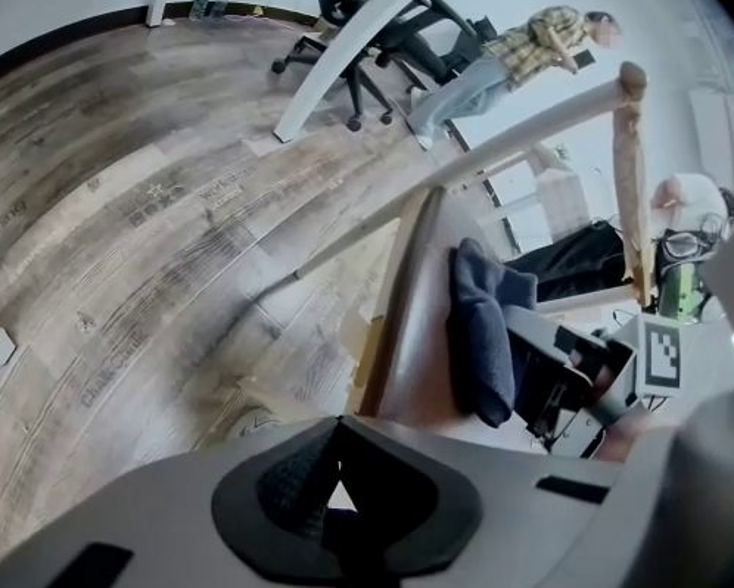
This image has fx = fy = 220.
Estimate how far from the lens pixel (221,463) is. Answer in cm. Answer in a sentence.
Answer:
I'd estimate 5.4 centimeters.
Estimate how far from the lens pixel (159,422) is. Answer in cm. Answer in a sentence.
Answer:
I'd estimate 27.3 centimeters.
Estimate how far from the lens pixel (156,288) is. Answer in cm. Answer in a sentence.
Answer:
I'd estimate 33.0 centimeters.
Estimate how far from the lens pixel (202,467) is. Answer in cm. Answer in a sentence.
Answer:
I'd estimate 4.9 centimeters.
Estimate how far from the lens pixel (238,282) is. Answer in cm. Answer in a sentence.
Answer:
I'd estimate 45.0 centimeters.
